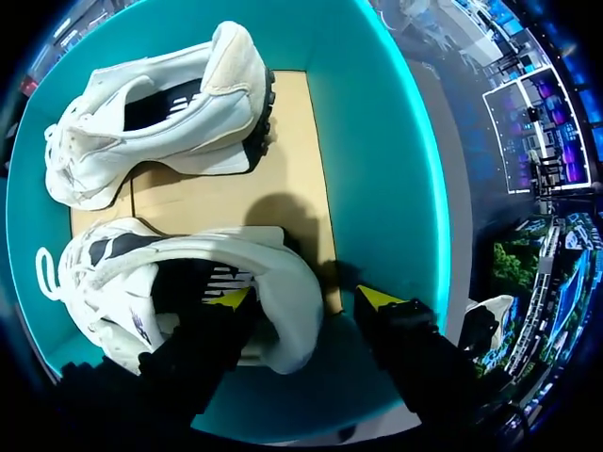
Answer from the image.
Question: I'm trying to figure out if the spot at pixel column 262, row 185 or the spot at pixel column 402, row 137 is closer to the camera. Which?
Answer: The spot at pixel column 402, row 137.

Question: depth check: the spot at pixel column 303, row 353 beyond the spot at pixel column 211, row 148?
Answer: No.

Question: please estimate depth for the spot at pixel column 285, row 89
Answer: 19.1 centimeters.

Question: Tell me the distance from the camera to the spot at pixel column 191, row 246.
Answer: 8.8 centimeters.

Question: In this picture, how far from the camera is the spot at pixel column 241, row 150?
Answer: 15.3 centimeters.

